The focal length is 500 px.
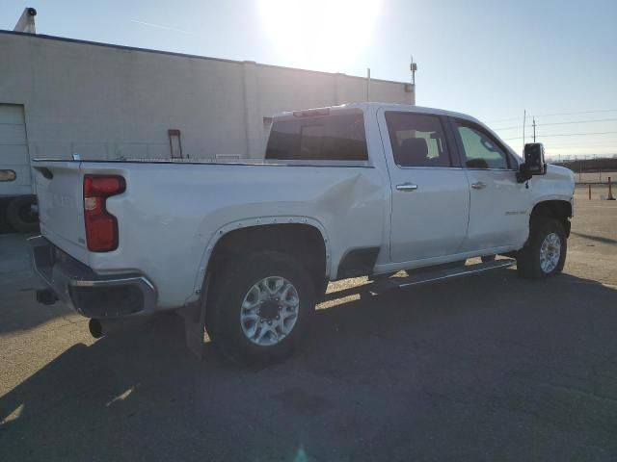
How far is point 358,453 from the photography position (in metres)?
2.72

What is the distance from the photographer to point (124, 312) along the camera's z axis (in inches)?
124

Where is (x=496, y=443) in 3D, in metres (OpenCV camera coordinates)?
(1.04, 1.17, 2.79)

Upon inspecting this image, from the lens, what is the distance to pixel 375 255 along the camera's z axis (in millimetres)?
4508

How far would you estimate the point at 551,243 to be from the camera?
6648 millimetres

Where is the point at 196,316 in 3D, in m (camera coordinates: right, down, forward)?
(-0.79, 0.60, 3.56)

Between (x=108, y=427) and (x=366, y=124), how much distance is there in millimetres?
3203

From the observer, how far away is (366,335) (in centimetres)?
461

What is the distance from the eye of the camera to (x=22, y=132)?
1347 cm

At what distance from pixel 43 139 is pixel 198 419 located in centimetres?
1297

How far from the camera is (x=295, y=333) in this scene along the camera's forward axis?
13.1ft

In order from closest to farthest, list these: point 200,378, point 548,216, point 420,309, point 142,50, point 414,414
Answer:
point 414,414, point 200,378, point 420,309, point 548,216, point 142,50

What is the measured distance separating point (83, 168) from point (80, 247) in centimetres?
57

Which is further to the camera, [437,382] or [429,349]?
[429,349]

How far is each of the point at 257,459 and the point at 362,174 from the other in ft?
7.93

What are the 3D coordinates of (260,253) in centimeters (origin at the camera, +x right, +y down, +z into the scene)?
(-36, 17, 378)

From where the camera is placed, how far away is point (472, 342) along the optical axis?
4383 millimetres

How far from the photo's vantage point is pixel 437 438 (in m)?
2.85

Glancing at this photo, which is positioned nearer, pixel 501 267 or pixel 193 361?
pixel 193 361

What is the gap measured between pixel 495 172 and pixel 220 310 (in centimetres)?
358

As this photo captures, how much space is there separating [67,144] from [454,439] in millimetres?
14046

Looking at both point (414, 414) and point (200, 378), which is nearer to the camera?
point (414, 414)

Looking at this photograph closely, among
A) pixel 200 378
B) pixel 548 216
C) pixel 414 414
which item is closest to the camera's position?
pixel 414 414
